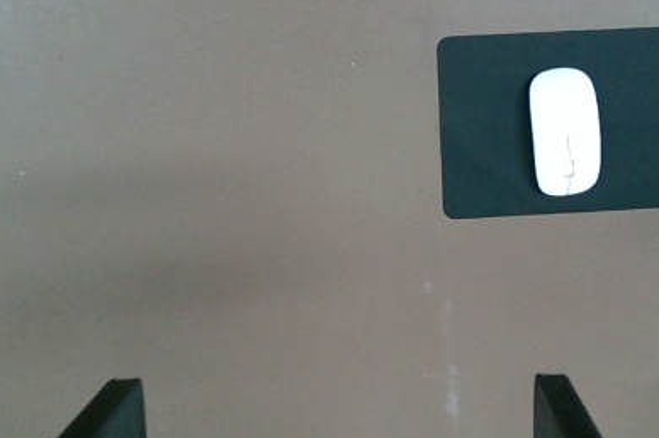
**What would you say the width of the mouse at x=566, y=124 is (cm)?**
approximately 6 cm

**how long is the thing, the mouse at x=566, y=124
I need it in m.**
approximately 0.11 m

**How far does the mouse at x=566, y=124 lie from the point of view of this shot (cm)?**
approximately 57 cm

